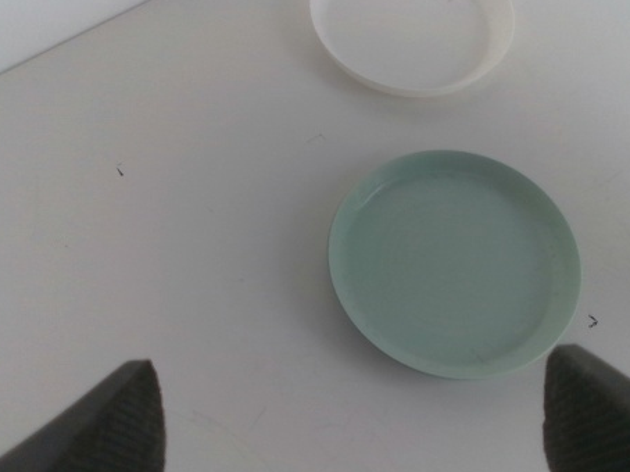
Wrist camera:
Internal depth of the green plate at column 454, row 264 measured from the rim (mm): 24 mm
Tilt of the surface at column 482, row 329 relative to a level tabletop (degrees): 11 deg
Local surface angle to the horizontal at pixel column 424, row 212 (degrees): 13 deg
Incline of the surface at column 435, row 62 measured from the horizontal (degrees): 2 deg
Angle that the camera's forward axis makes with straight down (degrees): 30 deg
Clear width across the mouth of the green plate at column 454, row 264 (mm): 176 mm
